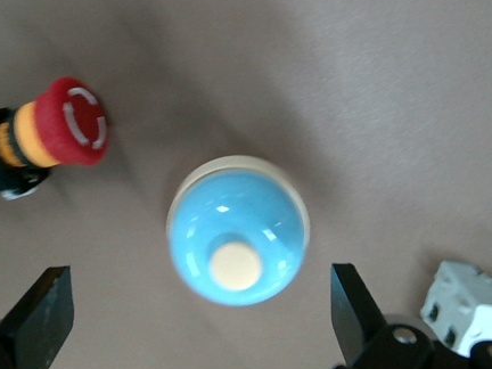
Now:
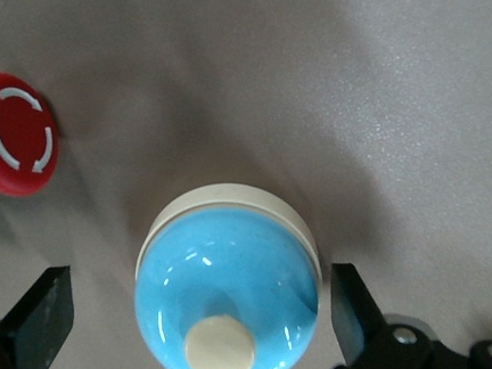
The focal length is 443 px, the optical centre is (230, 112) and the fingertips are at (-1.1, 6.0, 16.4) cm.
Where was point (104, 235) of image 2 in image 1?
[141, 198]
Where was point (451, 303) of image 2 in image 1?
[404, 241]
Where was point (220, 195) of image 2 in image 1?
[229, 163]
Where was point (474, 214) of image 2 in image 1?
[418, 172]
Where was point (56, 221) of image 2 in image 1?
[104, 188]
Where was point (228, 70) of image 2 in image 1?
[218, 70]
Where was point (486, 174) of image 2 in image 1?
[426, 142]
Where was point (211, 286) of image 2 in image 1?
[227, 224]
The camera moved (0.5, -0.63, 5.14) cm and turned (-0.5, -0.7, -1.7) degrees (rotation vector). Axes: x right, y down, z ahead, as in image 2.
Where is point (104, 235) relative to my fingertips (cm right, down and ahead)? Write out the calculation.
In image 1: (141, 198)
Lens distortion: small
Corrected for the turn = (141, 198) rotated by (0.5, 0.7, 1.7) degrees = (144, 191)
Shift in y = 191 - 235 = -44 px
Pixels from centre = 191 - 112 = 79 px
Depth = (focal length * move down - pixels from centre * move ahead) / shift = (443 * (-0.63) - 79 * 5.14) / (-44) = (-279.09 - 406.06) / (-44) = -685.15 / (-44) = 15.6 cm
Right of the camera = (x - centre x) * depth / focal length = (104 - 230) * 15.6 / 443 = -4.4 cm
Down from the camera = (y - centre y) * depth / focal length = (235 - 112) * 15.6 / 443 = 4.3 cm
Offset = (right, down, depth) - fingertips = (-4.4, 4.3, 15.6) - (-1.1, 6.0, 16.4) = (-3.3, -1.7, -0.8) cm
Between the fingers? maybe
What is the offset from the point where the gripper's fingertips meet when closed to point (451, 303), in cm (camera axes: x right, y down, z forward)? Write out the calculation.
In image 1: (404, 241)
Lens distortion: small
Corrected for the turn = (404, 241) rotated by (0.5, 0.7, 1.7) degrees = (406, 243)
Shift in y = 243 - 303 = -60 px
Pixels from centre = 243 - 112 = 131 px
Depth = (focal length * move down - pixels from centre * move ahead) / shift = (443 * (-0.63) - 131 * 5.14) / (-60) = (-279.09 - 673.34) / (-60) = -952.43 / (-60) = 15.9 cm
Right of the camera ≈ 8.0 cm
Down from the camera ≈ 7.0 cm
Offset = (right, down, depth) - fingertips = (8.0, 7.0, 15.9) - (-1.1, 6.0, 16.4) = (9.1, 1.0, -0.5) cm
Between the fingers? no
